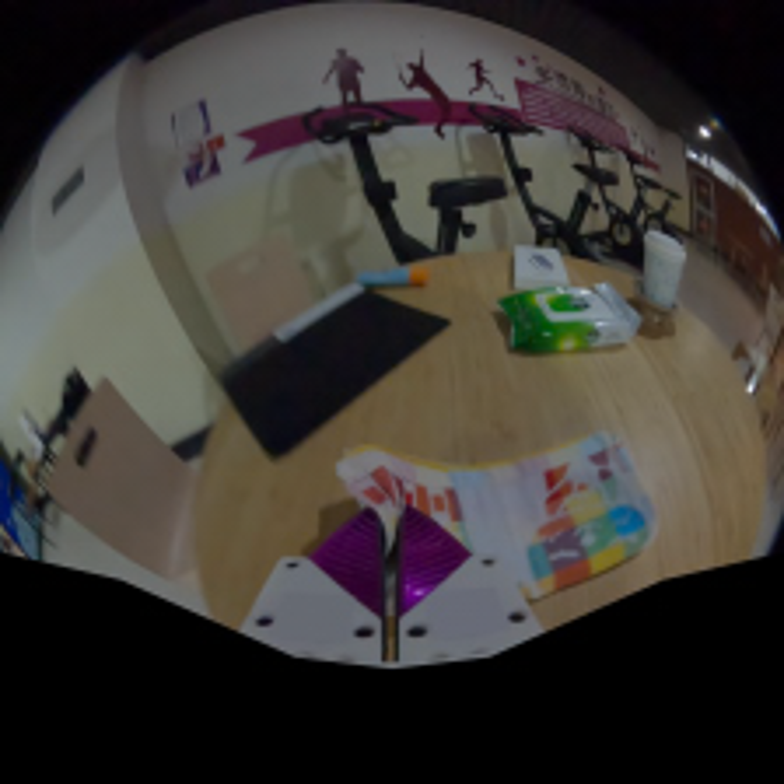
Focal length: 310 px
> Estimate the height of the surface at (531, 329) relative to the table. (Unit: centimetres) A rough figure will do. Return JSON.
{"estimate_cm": 3}
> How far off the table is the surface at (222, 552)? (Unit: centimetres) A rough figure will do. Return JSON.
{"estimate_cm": 0}
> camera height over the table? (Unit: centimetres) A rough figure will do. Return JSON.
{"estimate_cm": 26}
